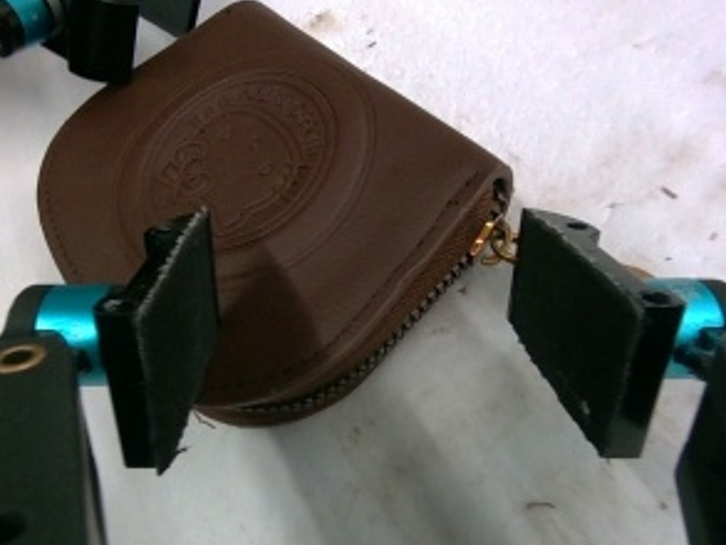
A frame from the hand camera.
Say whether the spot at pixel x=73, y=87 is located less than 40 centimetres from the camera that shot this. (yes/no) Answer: Yes.
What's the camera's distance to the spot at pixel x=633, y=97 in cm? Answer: 13.5
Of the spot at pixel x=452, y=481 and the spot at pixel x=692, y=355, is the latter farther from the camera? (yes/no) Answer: No.
